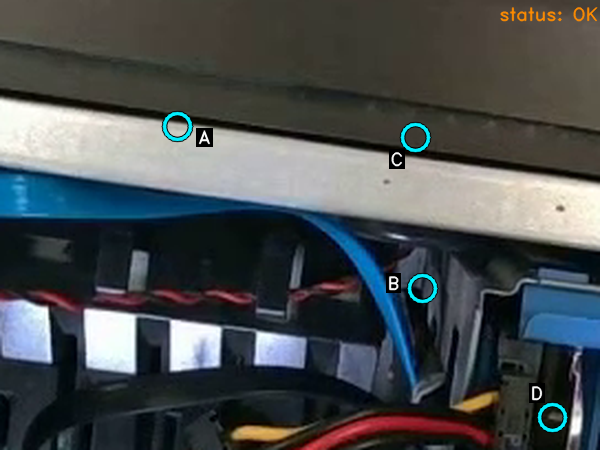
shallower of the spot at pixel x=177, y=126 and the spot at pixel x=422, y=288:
the spot at pixel x=177, y=126
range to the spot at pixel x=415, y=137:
138 mm
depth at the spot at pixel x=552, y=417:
159 mm
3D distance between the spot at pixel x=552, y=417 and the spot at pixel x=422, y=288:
82 mm
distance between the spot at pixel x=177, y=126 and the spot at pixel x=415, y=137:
38 mm
